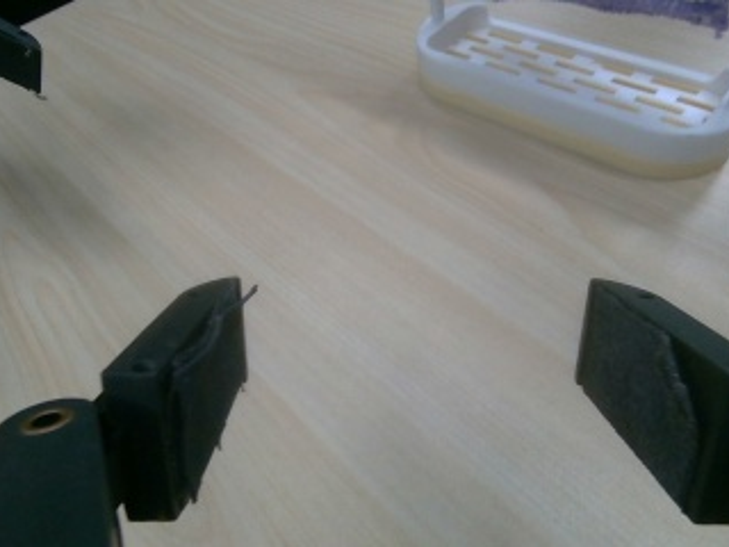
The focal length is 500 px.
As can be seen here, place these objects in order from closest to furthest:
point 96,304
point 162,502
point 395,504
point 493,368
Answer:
point 162,502 < point 395,504 < point 493,368 < point 96,304

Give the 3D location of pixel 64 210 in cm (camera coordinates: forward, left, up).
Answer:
(26.6, 16.1, 3.4)

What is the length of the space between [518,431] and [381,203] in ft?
0.391

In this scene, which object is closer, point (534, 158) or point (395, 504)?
point (395, 504)

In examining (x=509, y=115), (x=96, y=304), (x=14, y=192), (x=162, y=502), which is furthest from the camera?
(x=14, y=192)

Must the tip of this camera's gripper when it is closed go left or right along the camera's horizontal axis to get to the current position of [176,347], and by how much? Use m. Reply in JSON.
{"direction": "left", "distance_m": 0.036}

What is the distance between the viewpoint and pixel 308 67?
316 mm

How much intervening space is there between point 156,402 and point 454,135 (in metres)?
0.226

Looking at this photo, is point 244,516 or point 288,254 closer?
point 244,516

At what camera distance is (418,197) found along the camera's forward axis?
0.771 feet

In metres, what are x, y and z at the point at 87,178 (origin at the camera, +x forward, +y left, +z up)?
(0.279, 0.156, 0.054)

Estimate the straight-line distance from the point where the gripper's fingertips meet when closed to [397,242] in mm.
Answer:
110

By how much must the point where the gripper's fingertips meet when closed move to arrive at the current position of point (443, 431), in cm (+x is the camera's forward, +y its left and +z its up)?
(5.7, -1.8, -4.8)

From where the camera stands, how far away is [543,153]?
24.1 cm

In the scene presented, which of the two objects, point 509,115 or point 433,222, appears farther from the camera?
point 509,115

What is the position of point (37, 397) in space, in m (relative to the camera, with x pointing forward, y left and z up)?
(0.200, 0.132, -0.050)

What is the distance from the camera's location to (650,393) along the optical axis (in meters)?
0.080

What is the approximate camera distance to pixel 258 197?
0.821 ft

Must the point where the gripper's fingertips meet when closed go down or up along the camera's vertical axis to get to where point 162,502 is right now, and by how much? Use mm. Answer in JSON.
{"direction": "down", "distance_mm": 24}

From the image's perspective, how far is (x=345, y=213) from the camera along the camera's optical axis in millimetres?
236

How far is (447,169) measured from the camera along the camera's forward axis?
9.58 inches

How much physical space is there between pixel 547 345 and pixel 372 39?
0.239m

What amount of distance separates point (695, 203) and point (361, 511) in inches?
7.33

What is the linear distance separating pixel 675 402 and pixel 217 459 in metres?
0.148

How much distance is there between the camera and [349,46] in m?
0.324

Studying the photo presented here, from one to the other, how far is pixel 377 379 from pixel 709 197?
6.46 inches

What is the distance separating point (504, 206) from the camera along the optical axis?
22.5 cm
